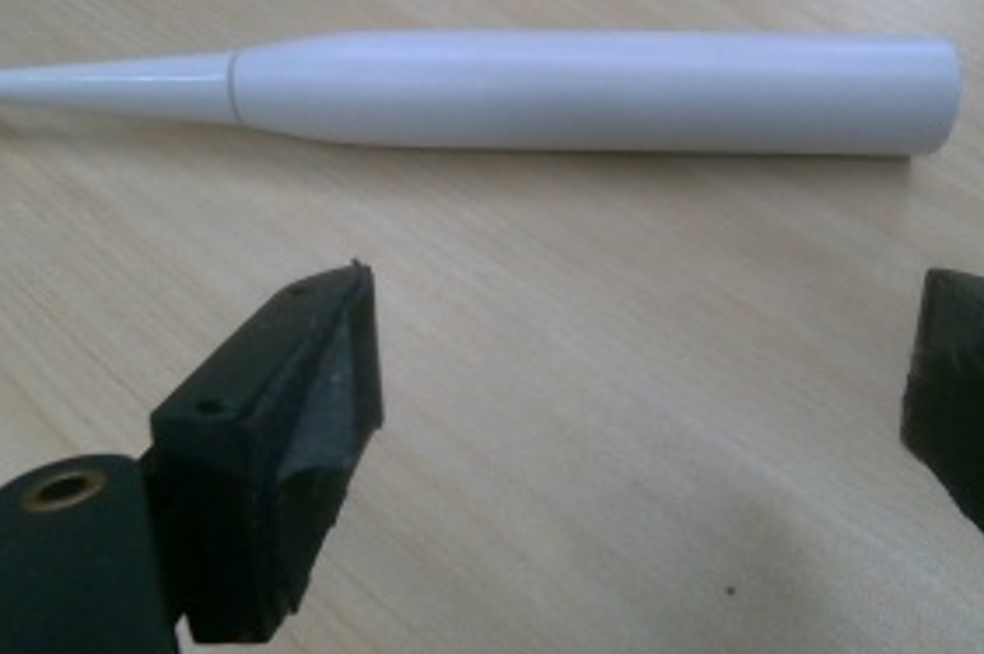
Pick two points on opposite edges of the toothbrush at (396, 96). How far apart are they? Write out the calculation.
Real size ≈ 2.4 cm
Opposite edges: (396, 144), (398, 32)
Size in the image = √((398 − 396)² + (144 − 32)²) = 112 px
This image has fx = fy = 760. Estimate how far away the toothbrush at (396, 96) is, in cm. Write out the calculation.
Distance = focal length × real size ÷ size in the image = 760 × 2.4 ÷ 112 = 16.3 cm
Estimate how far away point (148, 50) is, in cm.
18.5
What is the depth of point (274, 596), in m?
0.067
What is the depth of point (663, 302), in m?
0.155
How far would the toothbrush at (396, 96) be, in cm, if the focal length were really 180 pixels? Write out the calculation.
Distance = focal length × real size ÷ size in the image = 180 × 2.4 ÷ 112 = 3.9 cm
